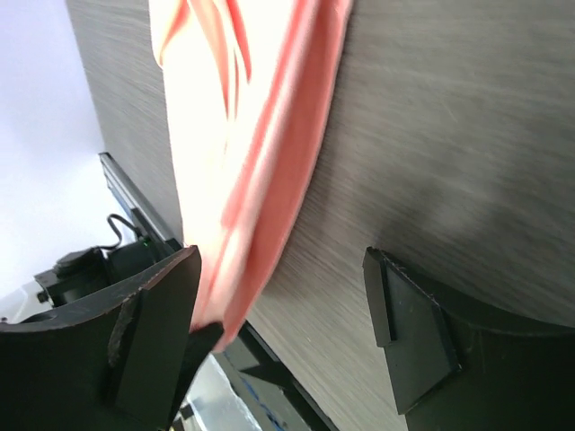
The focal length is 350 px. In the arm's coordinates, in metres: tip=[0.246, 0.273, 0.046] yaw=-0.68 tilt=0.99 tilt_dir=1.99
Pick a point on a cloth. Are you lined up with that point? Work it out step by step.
Cloth: pixel (248, 65)
Where the gripper would land if it went straight down: (340, 233)
Gap right in the image ≈ -0.059 m
Gap up in the image ≈ 0.070 m
Image right, in the arm's axes = (cos(yaw), sin(yaw)) = (cos(-0.68), sin(-0.68)) = (0.778, -0.629)
Image up, in the arm's axes = (-sin(yaw), cos(yaw)) = (0.629, 0.778)
Move = gap right × image right + gap up × image up = -0.059 × (0.778, -0.629) + 0.070 × (0.629, 0.778) = (-0.002, 0.092) m
Goal = tip + move = (0.246, 0.273) + (-0.002, 0.092) = (0.244, 0.365) m
Length of the move = √((-0.002)² + 0.092²) = 0.092 m
Lined up (within 0.02 m)? 0.092 ≥ 0.02, so no
